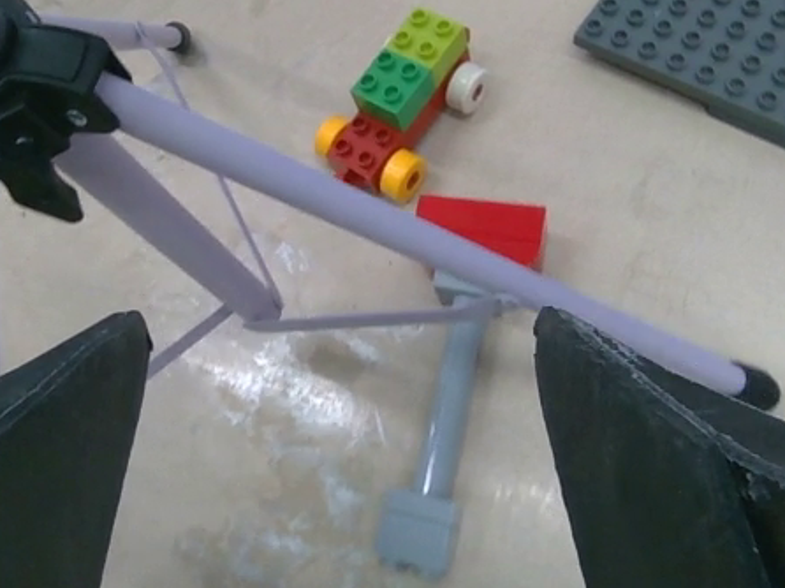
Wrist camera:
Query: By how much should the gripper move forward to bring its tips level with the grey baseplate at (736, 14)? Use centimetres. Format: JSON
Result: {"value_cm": 27.7}
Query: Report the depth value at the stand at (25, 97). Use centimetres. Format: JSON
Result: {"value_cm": 18.9}
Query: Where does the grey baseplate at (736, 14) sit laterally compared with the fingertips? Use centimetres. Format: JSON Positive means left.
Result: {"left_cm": -21.1}
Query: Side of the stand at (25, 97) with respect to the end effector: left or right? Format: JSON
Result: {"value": "left"}
